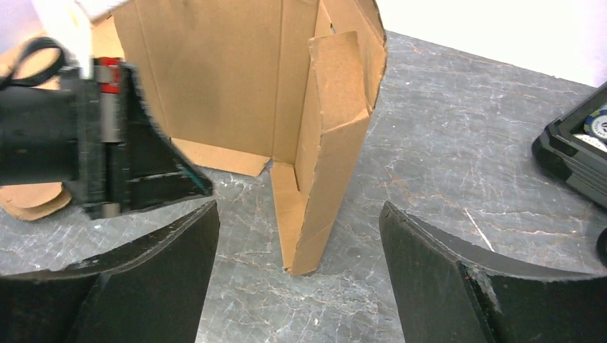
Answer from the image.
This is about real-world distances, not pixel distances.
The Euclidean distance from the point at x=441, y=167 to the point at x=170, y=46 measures 32.2 cm.
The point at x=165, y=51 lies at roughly 30.3 cm from the camera.
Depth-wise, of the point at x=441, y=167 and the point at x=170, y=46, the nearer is the point at x=170, y=46.
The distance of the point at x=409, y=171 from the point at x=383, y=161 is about 3.2 cm.
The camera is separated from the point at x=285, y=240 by 32.1 cm.
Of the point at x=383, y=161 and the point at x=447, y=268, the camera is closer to the point at x=447, y=268.
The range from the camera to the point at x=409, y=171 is 36.6 cm.
